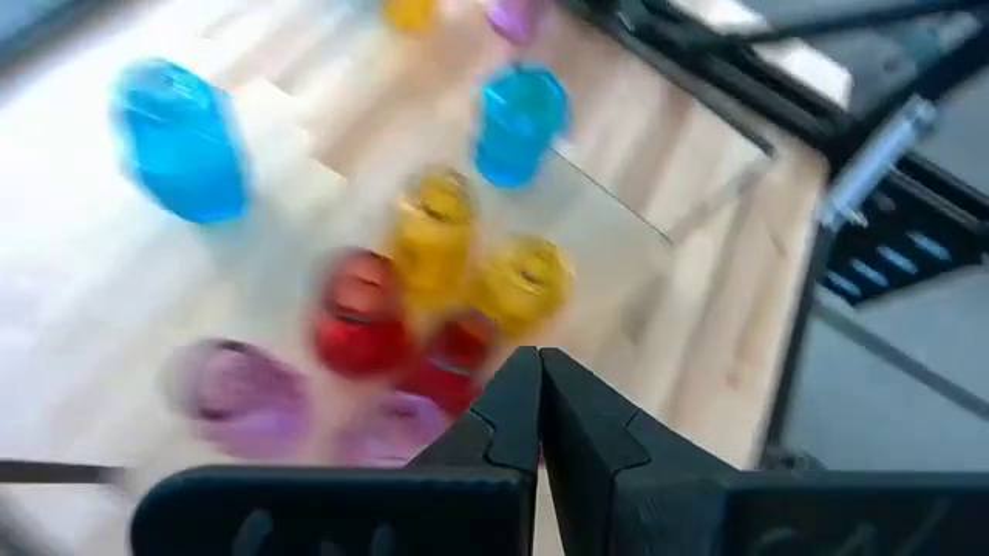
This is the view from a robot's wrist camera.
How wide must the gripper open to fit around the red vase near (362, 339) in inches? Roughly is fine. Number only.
2
